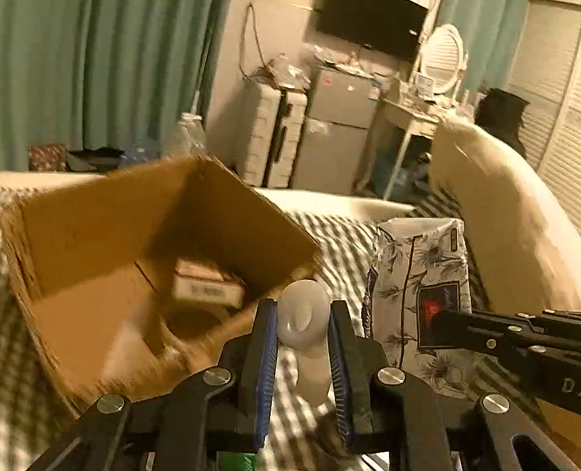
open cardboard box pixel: column 88, row 254
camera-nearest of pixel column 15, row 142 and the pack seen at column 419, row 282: the pack seen at column 419, row 282
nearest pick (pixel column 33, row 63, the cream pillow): the cream pillow
